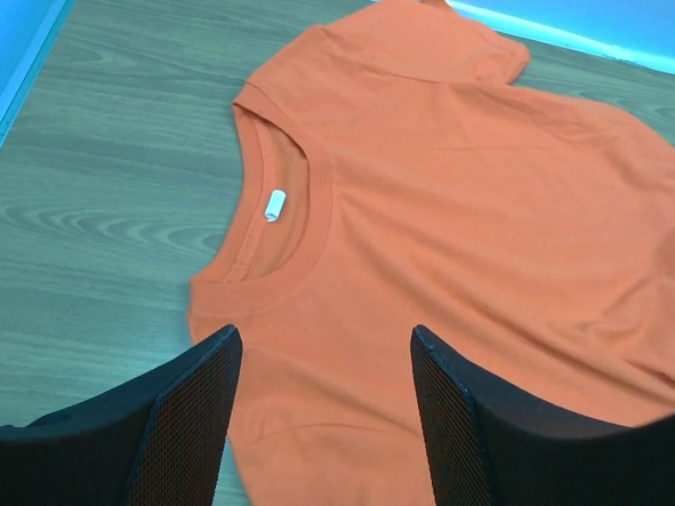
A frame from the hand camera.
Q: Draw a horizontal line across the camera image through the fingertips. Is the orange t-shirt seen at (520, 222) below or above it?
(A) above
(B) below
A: A
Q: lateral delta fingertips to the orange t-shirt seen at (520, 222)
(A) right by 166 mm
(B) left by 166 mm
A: A
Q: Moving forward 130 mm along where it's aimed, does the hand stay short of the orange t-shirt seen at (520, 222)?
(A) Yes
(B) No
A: A
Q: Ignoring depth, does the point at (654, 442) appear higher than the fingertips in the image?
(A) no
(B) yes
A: A
